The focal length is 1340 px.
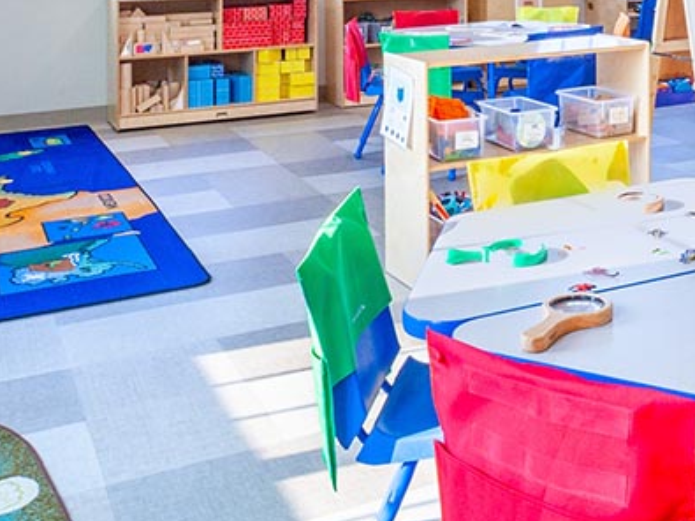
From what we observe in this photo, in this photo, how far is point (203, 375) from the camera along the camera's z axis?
4665 mm

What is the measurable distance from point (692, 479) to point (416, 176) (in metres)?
3.62

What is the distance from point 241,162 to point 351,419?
228 inches

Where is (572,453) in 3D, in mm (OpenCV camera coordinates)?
(309, 265, 1816)

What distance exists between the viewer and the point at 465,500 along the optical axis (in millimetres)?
2027

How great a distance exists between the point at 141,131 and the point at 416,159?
186 inches

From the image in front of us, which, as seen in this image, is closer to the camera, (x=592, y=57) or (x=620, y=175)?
(x=620, y=175)

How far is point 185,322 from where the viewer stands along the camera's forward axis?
5287mm

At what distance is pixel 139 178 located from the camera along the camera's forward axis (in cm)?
810

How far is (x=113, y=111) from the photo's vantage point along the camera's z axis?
9995 millimetres

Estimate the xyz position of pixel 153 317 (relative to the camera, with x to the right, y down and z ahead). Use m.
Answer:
(-0.72, 0.22, 5.38)

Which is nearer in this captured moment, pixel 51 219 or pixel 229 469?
pixel 229 469

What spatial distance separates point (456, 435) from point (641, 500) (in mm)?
334

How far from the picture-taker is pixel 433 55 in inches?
211

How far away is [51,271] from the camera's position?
6070 millimetres

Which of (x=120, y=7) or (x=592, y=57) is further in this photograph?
(x=120, y=7)

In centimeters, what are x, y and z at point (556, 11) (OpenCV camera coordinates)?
(120, -143, 762)

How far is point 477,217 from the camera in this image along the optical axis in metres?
3.25

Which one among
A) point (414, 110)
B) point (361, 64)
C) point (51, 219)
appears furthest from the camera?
point (361, 64)

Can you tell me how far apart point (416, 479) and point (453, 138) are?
196cm

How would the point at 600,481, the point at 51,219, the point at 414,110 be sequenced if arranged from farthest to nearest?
the point at 51,219 → the point at 414,110 → the point at 600,481

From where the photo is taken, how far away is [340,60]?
10340 millimetres

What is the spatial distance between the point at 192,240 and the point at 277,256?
1.80ft
